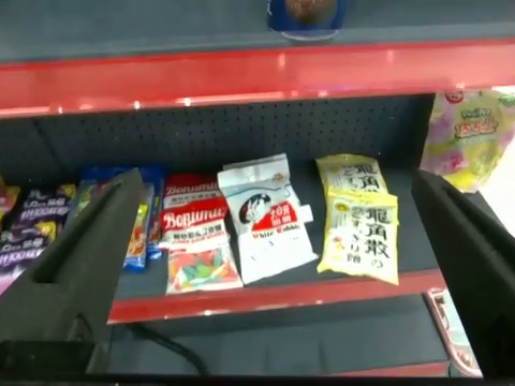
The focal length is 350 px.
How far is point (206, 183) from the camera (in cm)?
72.6
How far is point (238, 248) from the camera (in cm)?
62.4
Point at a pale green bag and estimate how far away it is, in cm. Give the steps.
Position in the image: (470, 134)
Opposite edges: (431, 114), (504, 151)
Apparent size = sqrt((504 - 431)**2 + (151 - 114)**2) = 82 px
Physical size ~ 16.3 cm
Distance from the camera = focal length * physical size / apparent size = 350 * 16.3 / 82 = 69.6 cm
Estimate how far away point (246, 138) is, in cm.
73.2
